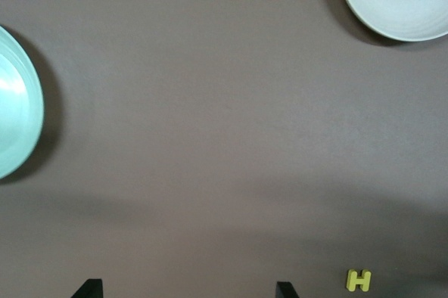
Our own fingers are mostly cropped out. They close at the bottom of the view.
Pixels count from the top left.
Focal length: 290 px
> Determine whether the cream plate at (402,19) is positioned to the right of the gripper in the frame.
Yes
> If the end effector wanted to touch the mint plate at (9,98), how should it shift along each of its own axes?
Shift 23.1cm to the left, 15.0cm up and 20.2cm forward.
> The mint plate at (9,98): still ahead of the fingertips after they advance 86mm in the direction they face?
Yes
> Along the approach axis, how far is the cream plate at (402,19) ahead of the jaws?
21.4cm from the fingertips.
